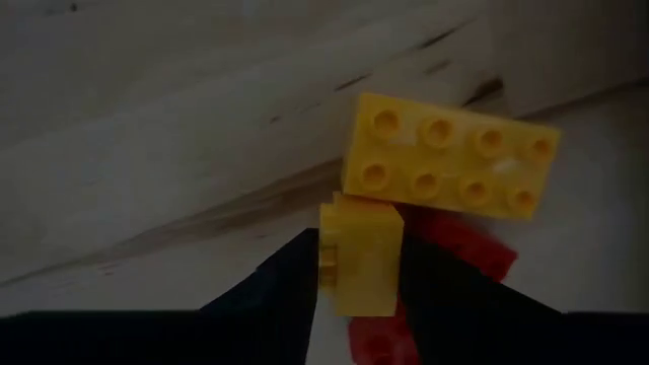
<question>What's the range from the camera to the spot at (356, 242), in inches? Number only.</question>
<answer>3.8</answer>
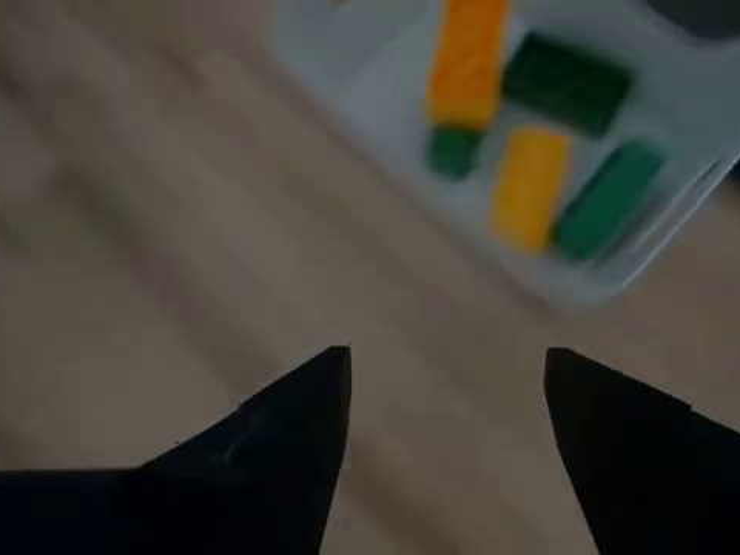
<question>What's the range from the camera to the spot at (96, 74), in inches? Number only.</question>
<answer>13.1</answer>
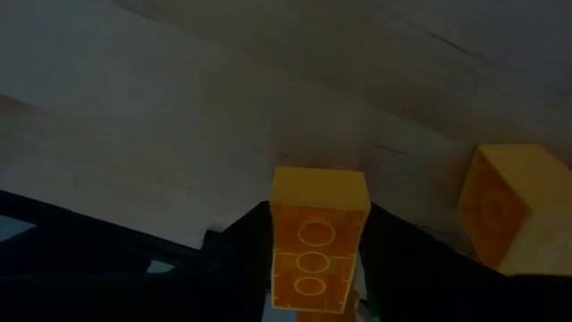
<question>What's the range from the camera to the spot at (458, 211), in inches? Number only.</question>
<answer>4.4</answer>
